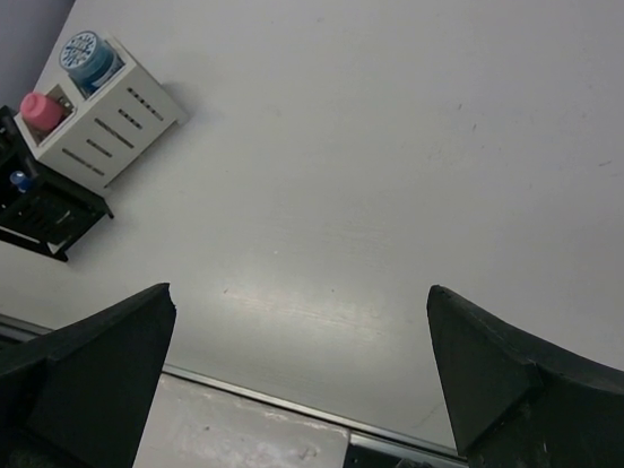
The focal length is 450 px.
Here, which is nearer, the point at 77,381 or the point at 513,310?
the point at 77,381

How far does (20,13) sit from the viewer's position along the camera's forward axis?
2.879 ft

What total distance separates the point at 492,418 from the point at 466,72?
570mm

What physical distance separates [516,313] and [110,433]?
44.7 centimetres

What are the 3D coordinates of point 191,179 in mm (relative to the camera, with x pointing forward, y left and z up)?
(665, 180, 82)

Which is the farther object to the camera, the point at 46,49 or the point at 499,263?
the point at 46,49

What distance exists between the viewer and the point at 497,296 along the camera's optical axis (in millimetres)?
476

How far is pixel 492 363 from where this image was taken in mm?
95

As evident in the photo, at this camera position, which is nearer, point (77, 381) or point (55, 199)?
point (77, 381)

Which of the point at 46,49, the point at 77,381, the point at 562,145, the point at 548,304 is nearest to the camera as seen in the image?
the point at 77,381

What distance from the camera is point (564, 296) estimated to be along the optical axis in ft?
1.493

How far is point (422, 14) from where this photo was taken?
633 millimetres

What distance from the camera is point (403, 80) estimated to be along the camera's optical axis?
60.5 cm

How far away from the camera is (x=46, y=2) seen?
3.019 feet

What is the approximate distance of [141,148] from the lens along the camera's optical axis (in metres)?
0.686

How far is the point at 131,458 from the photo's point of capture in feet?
0.389

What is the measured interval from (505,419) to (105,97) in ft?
2.095

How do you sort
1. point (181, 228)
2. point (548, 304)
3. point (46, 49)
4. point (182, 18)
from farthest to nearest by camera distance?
1. point (46, 49)
2. point (182, 18)
3. point (181, 228)
4. point (548, 304)

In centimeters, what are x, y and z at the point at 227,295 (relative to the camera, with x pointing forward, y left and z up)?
(57.9, 11.0, -8.0)

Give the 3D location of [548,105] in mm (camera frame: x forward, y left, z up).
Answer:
(528, -285, 154)

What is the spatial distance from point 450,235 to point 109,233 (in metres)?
0.501

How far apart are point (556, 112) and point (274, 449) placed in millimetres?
511
